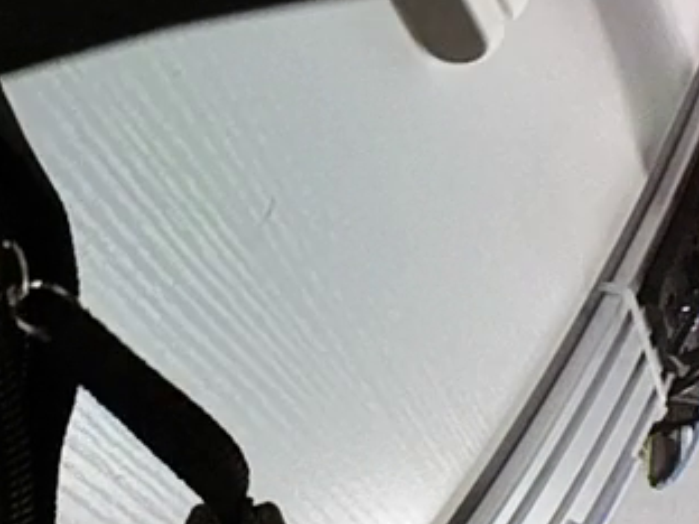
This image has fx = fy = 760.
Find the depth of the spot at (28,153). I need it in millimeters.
around 144 millimeters
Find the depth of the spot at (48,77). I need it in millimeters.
around 160 millimeters
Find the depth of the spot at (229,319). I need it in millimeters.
around 203 millimeters
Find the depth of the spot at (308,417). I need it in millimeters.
around 227 millimeters
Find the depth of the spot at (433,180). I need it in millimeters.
around 253 millimeters
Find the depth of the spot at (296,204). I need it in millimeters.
around 214 millimeters
